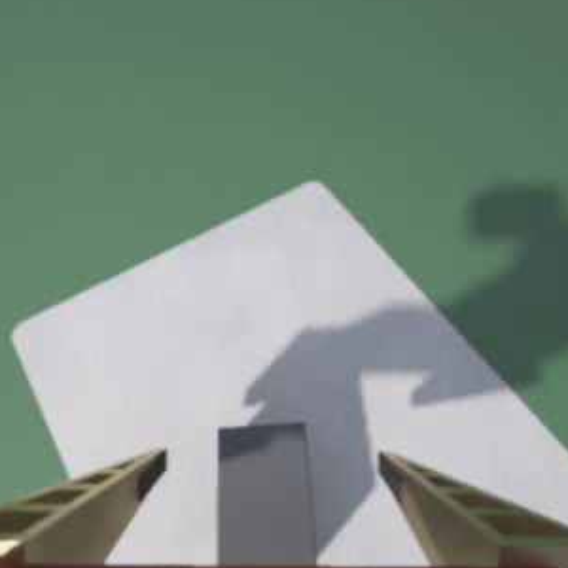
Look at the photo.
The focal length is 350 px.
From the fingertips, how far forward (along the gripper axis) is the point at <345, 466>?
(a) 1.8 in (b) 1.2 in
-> a
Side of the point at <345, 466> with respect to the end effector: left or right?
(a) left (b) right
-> b
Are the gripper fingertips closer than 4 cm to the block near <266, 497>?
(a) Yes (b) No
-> a
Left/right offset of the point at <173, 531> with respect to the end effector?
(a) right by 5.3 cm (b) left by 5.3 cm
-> b
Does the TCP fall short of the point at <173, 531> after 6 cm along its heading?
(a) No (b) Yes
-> a
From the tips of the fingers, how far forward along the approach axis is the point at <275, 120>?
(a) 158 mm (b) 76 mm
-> a
